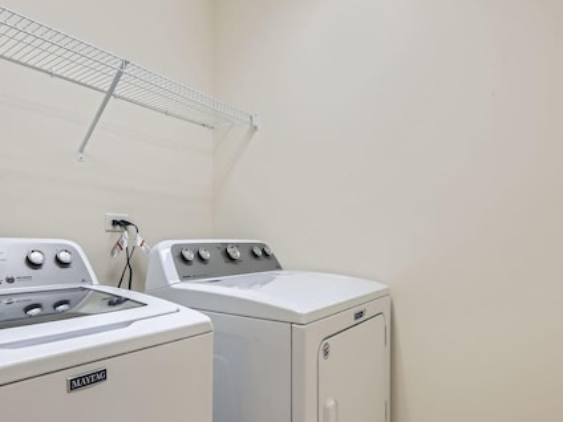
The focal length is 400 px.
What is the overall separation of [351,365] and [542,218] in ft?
2.78

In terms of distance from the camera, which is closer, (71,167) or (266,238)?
(71,167)

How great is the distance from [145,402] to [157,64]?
172 centimetres

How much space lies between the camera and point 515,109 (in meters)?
1.59

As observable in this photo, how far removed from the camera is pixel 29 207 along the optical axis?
1444 millimetres

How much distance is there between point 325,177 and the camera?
1.98 metres

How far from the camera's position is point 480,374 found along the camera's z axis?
5.22 feet

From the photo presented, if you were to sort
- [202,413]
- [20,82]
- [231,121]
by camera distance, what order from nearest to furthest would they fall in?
[202,413]
[20,82]
[231,121]

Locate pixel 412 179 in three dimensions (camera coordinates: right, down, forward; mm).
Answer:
(533, -125, 1770)

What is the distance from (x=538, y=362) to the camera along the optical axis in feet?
4.96

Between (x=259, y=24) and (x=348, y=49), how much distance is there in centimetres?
59

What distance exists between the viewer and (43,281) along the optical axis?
1.18 meters

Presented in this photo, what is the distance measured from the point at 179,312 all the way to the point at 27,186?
0.93m

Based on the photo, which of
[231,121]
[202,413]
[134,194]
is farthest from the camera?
[231,121]

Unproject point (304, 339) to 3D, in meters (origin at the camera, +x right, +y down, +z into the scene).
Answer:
(0.06, 0.35, 1.11)

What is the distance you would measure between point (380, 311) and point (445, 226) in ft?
1.39

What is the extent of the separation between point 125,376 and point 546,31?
175 cm

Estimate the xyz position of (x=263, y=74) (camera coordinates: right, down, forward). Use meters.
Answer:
(-0.11, -0.73, 2.22)

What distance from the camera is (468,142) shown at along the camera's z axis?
1666mm

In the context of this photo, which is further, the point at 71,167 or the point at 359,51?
the point at 359,51

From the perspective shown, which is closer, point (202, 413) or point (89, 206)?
point (202, 413)

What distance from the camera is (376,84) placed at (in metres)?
1.88

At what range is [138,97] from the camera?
184 cm
